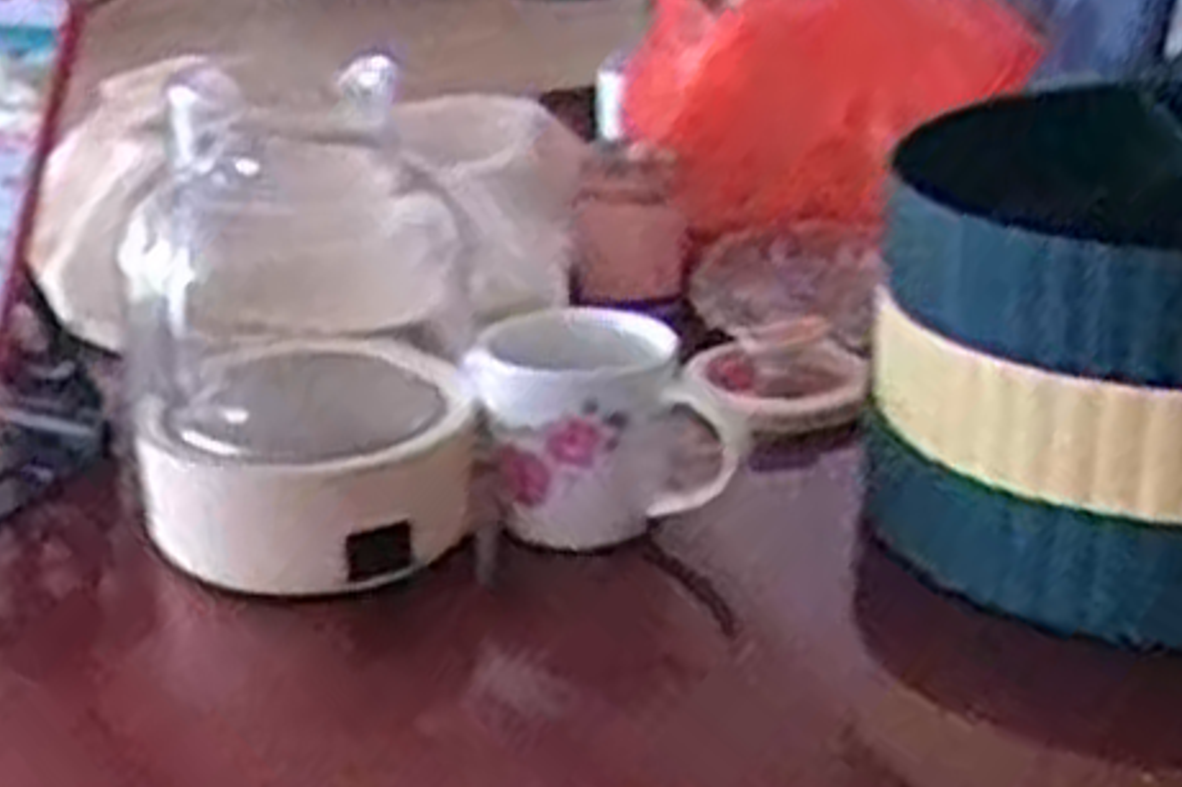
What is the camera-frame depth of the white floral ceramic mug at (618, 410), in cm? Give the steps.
Edges: (485, 427), (747, 427)
True size parallel to the image plane ≈ 11.1 cm
Apparent size = 747 − 485 = 262 px
Focal length ≈ 1880 px
Depth = focal length × true size / apparent size = 1880 × 11.1 / 262 = 79.6 cm
